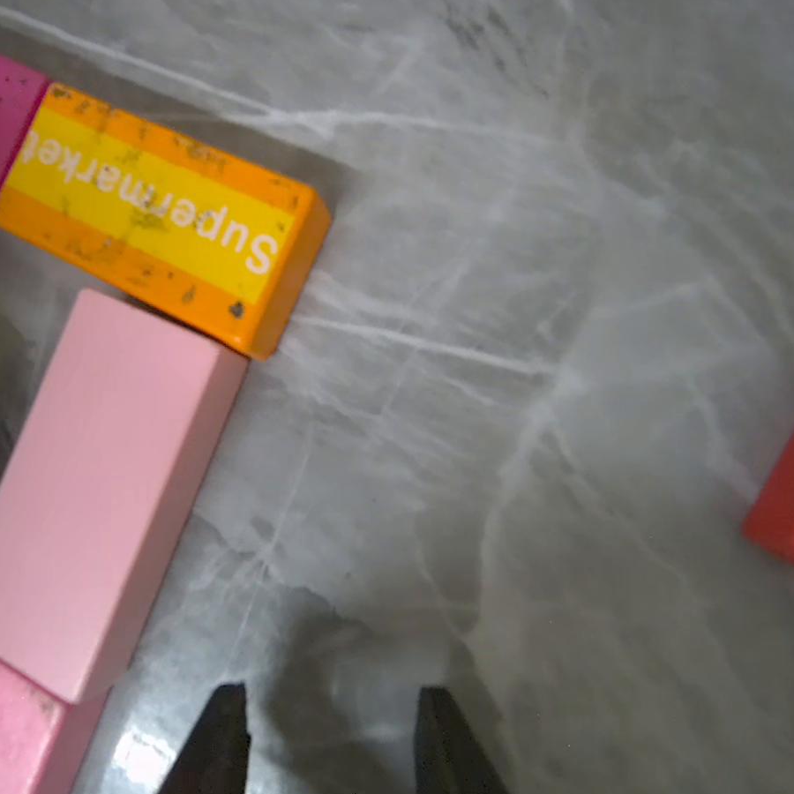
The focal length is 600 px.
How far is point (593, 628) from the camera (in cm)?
9.6
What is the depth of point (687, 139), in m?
0.10
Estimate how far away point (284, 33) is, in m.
0.12
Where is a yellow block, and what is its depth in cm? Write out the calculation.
Location: (169, 216)
Opposite edges: (128, 291), (195, 141)
Size in the image = sqrt((195 - 128)**2 + (291 - 141)**2) = 164 px
Physical size ~ 2.7 cm
Distance = focal length * physical size / size in the image = 600 * 2.7 / 164 = 9.9 cm
